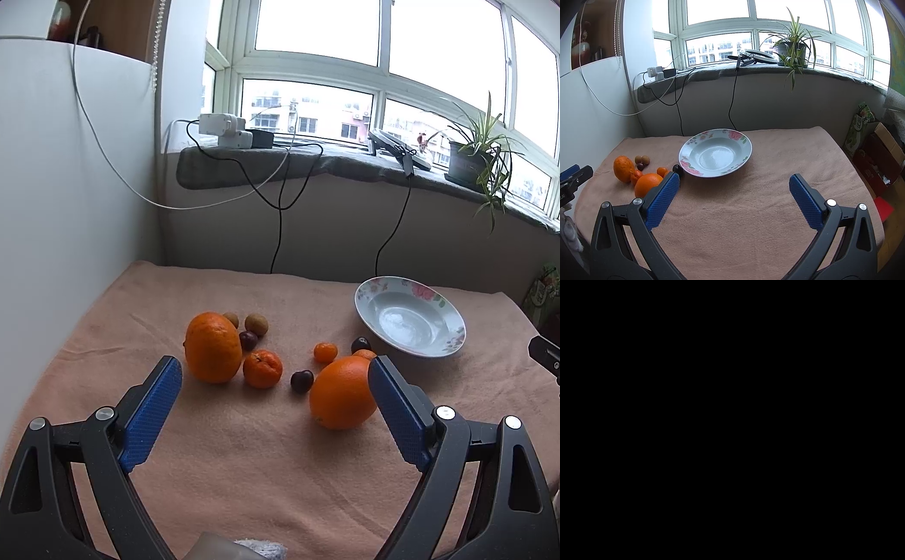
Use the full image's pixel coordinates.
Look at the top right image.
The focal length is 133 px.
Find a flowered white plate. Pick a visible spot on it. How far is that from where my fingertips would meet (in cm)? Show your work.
Where the fingertips would meet: at (734, 172), depth ≈ 12.9 cm
Flowered white plate: at (745, 148), depth ≈ 31.8 cm
Ahead = object depth − fingertip depth = 31.8 − 12.9 = 18.9 cm
Right of the fingertips ≈ 2.7 cm
Down from the fingertips ≈ -0.7 cm
Distance = √(ahead² + right² + down²) = √(18.9² + 2.7² + (-0.7)²) = 19.1 cm
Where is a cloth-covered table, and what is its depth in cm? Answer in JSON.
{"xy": [754, 225], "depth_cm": 17.7}
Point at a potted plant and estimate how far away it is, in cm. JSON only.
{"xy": [792, 49], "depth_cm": 35.5}
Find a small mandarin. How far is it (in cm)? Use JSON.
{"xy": [661, 171], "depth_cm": 28.1}
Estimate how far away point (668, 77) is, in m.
0.511
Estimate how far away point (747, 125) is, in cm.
56.6
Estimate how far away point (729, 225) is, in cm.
18.3
